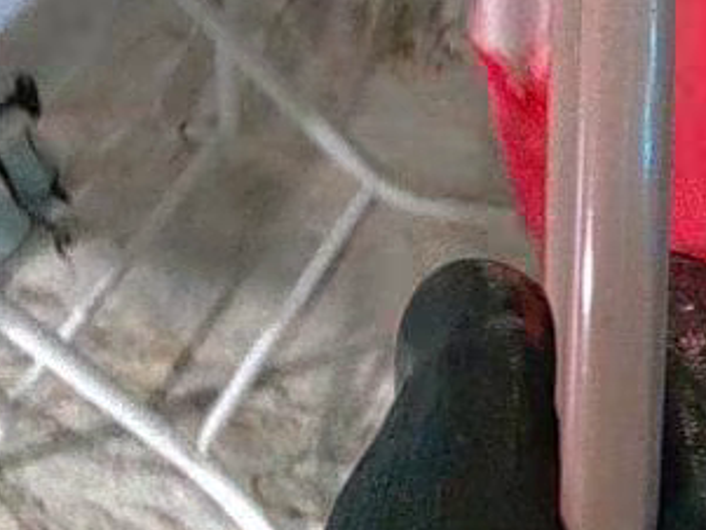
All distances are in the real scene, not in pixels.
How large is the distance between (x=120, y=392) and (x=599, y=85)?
2.486ft

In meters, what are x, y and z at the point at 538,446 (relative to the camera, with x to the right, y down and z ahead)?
(0.013, 0.013, 0.066)

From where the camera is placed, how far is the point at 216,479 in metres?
0.822

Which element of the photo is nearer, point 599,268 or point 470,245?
point 599,268

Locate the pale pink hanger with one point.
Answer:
[596, 158]

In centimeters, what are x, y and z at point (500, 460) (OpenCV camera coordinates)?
(1.0, 1.3, 6.4)

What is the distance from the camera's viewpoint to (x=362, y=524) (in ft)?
0.205

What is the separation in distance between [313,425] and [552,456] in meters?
0.900

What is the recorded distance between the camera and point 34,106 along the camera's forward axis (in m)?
0.776

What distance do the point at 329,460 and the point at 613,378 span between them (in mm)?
880

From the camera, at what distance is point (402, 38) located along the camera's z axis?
1278 millimetres

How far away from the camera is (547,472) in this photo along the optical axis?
0.065m

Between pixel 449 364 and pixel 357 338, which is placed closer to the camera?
pixel 449 364

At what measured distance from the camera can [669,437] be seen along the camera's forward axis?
2.57 inches

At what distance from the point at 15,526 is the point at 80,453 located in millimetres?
89

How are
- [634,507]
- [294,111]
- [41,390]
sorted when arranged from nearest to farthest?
[634,507] → [294,111] → [41,390]

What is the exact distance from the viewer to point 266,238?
3.705ft

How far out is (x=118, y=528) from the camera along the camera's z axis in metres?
0.961
